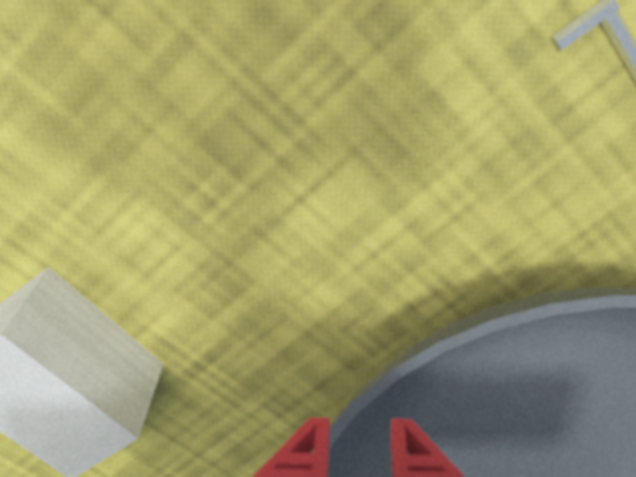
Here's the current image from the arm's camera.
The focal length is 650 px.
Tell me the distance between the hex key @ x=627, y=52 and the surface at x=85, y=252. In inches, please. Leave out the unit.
5.4
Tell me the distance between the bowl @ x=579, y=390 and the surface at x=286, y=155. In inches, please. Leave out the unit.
4.3
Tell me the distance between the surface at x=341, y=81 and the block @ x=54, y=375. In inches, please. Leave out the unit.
3.7
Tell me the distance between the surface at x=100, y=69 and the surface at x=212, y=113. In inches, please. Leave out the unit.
1.0
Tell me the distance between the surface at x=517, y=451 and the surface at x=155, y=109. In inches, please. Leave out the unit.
5.7
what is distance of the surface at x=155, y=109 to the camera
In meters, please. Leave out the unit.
0.148
